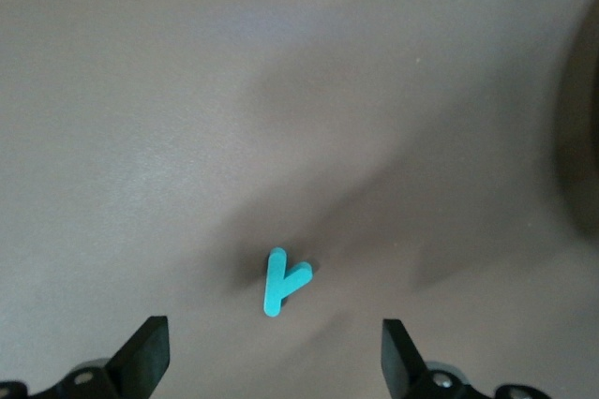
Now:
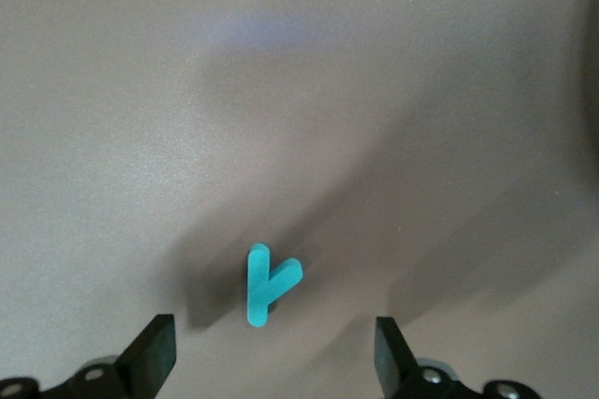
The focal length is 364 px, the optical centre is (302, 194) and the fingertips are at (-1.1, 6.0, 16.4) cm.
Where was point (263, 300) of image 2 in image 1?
[278, 294]
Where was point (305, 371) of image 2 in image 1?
[305, 353]
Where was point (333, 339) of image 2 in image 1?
[333, 331]
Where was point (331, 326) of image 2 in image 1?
[332, 320]
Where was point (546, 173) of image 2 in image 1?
[521, 207]
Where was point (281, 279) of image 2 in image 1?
[294, 279]
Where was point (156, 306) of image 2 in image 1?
[189, 293]
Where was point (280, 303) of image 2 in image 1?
[292, 298]
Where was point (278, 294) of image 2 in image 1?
[291, 291]
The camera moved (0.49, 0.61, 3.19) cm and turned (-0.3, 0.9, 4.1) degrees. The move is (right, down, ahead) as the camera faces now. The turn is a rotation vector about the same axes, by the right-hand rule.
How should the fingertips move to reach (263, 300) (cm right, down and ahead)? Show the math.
Same point in image 1: (278, 294)
Lens distortion: small
Corrected for the turn = (278, 294) rotated by (0.3, -0.9, -4.1) degrees = (279, 294)
Parallax in x = 279 - 263 = 16 px
Pixels from centre = 279 - 302 = -23 px
Depth = (focal length * move right - pixels from centre * move ahead) / parallax = (364 * 0.49 - (-23) * 3.19) / 16 = (178.36 - (-73.37)) / 16 = 251.73 / 16 = 15.7 cm
Right of the camera = (x - centre x) * depth / focal length = (263 - 302) * 15.7 / 364 = -1.7 cm
Down from the camera = (y - centre y) * depth / focal length = (300 - 194) * 15.7 / 364 = 4.6 cm
From the fingertips = (right, down, depth) - fingertips = (-1.7, 4.6, 15.7) - (-1.1, 6.0, 16.4) = (-0.6, -1.4, -0.7) cm
Between the fingers? maybe
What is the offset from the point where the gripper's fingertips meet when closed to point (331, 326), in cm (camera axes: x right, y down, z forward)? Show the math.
Same point in image 1: (332, 320)
Lens distortion: small, but the shift is too small to rely on once the turn is undone
Depth ~ 16.5 cm
Right of the camera = (x - centre x) * depth / focal length = (331 - 302) * 16.5 / 364 = 1.3 cm
Down from the camera = (y - centre y) * depth / focal length = (326 - 194) * 16.5 / 364 = 6.0 cm
From the fingertips = (right, down, depth) - fingertips = (1.3, 6.0, 16.5) - (-1.1, 6.0, 16.4) = (2.4, 0.0, 0.1) cm
Between the fingers? maybe
